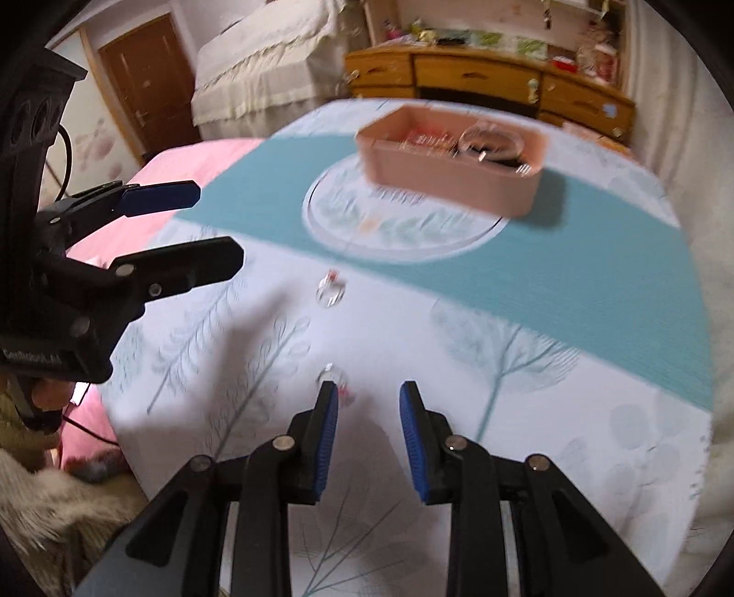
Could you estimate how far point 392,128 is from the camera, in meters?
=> Roughly 0.269 meters
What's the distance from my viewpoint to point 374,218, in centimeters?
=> Roughly 22.8 centimeters
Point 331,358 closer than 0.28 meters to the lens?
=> Yep
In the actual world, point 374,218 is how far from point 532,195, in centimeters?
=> Roughly 13.7 centimeters
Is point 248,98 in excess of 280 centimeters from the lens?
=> Nope
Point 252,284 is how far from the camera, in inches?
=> Roughly 8.4 inches
